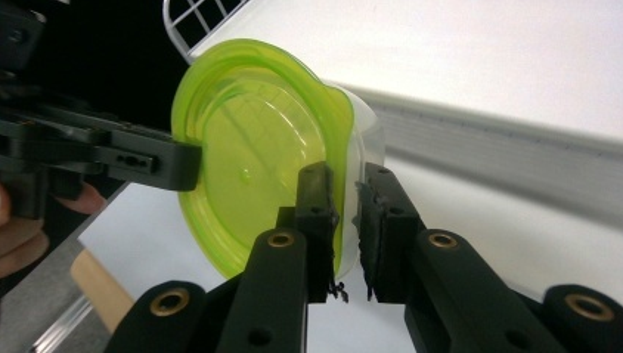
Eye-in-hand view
<question>Under 8 inches from the camera, the spot at (132, 256)?</question>
<answer>No.</answer>
<question>What is the distance between the camera and the spot at (479, 250)? Report lengths in inches.</question>
<answer>11.5 inches.</answer>
<question>Please determine how far apart the spot at (191, 198) and the spot at (538, 188) are. Report lengths in inches.</question>
<answer>12.4 inches.</answer>
<question>Which has the lower depth value, the spot at (59, 302) or the spot at (538, 188)?</question>
<answer>The spot at (538, 188).</answer>
<question>If you measured straight from the spot at (59, 302) to the spot at (479, 250) with a ruler, what would you get? Report lengths in inches.</question>
<answer>62.7 inches.</answer>
<question>how far apart the spot at (132, 231) and the spot at (132, 256)
Report lengths in inches.</question>
<answer>1.7 inches.</answer>
<question>How far away from the viewer does the spot at (191, 198) sit? Report lengths in inches.</question>
<answer>6.6 inches.</answer>
<question>Give me the depth of the spot at (132, 231). Report lengths in inches.</question>
<answer>18.0 inches.</answer>
